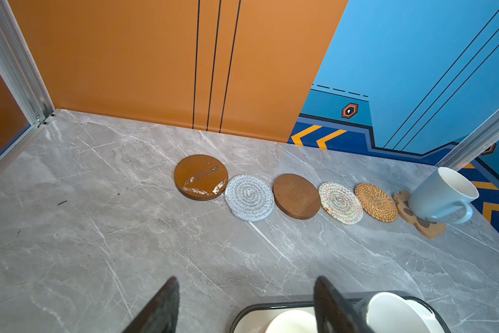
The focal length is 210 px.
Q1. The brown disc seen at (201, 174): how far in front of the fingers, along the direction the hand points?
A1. 31.5 cm

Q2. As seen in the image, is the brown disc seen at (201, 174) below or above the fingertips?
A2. above

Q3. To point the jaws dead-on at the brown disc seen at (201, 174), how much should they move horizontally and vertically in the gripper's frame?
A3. left by 9.1 cm; down by 10.6 cm

